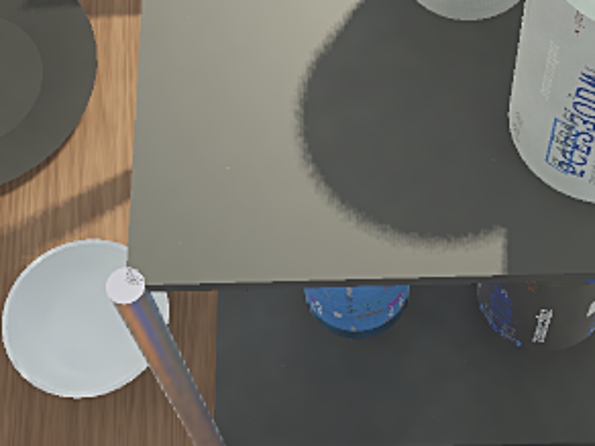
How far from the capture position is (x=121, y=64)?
932 millimetres

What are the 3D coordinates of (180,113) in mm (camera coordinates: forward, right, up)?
(580, -53, 49)

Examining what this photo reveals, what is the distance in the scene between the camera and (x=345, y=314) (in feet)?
2.573

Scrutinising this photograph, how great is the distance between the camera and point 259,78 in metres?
0.585

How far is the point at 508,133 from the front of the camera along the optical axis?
0.564m

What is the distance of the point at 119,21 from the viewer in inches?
37.29

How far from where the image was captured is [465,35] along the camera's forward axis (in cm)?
58.6

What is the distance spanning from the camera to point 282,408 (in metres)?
0.808

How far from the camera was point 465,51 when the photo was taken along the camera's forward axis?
582mm

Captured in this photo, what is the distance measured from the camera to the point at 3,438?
0.822 metres
